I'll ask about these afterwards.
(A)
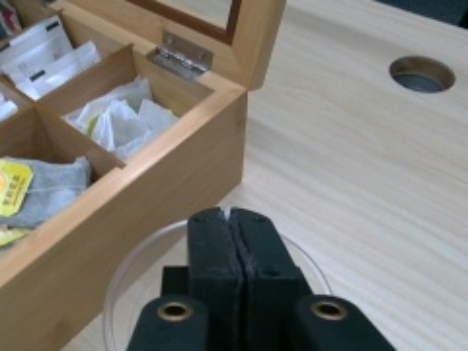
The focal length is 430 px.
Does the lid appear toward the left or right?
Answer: left
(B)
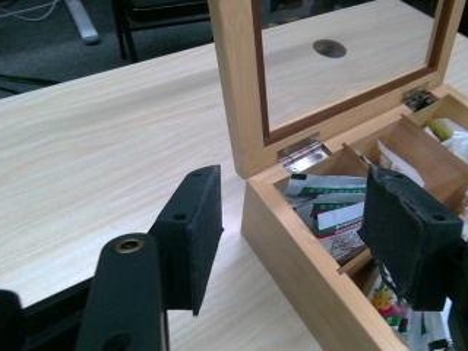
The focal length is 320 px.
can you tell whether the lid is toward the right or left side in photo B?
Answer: right
